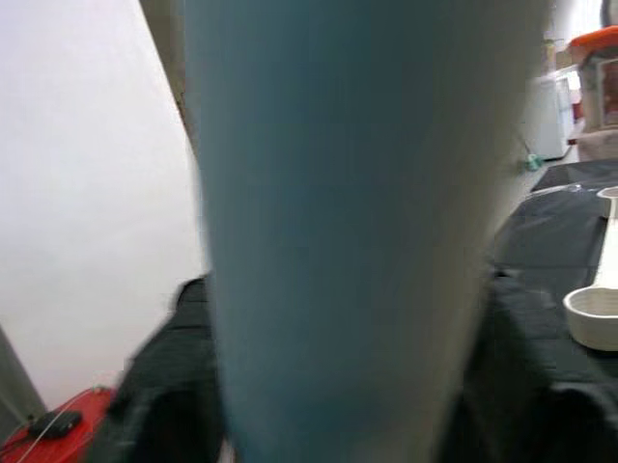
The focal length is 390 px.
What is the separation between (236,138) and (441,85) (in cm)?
3.2

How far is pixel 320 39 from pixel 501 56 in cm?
2.7

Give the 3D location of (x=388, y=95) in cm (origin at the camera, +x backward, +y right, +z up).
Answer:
(-5.6, 1.1, 1.9)

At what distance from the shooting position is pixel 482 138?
0.195ft

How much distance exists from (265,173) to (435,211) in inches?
1.07

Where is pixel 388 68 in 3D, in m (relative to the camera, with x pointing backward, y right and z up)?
(-0.055, 0.011, 0.022)

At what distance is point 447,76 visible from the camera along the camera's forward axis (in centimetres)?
5.6

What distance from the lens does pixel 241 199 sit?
6.4cm

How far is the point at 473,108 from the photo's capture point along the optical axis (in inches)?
2.29

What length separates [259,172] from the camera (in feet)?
0.20

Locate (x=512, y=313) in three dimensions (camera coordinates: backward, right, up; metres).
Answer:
(-0.069, 0.035, -0.015)

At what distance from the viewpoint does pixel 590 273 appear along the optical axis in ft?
1.84

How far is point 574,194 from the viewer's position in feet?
2.77

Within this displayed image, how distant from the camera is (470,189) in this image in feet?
0.20

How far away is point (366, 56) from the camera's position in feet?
0.18
